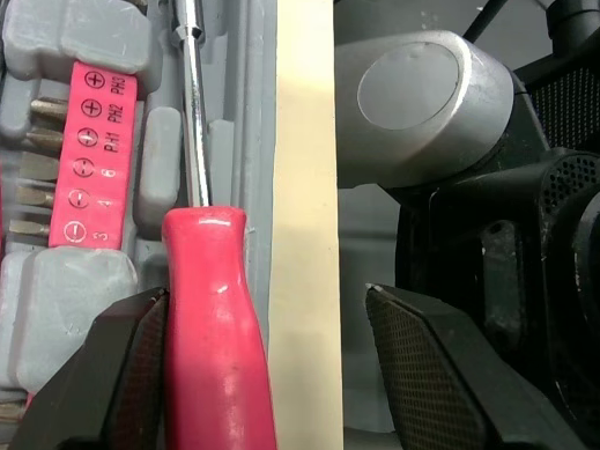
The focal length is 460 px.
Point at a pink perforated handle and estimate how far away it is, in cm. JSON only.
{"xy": [221, 443], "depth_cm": 8.0}
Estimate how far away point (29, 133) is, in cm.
10.8
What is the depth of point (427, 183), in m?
0.264
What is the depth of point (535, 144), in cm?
24.9
